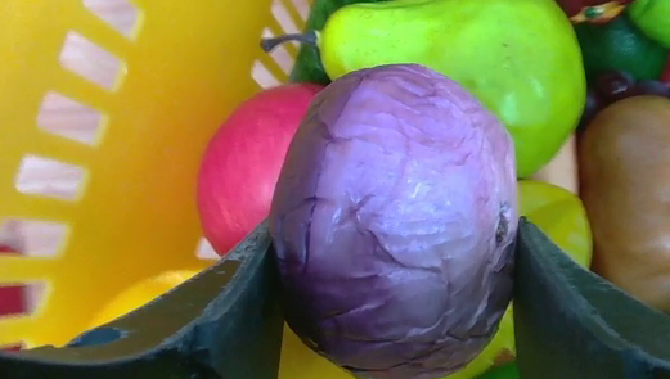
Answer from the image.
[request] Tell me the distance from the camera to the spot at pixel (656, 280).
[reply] 19.6 cm
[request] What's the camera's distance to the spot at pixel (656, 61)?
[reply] 24.5 cm
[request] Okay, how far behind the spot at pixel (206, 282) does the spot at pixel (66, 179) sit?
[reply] 5.3 cm
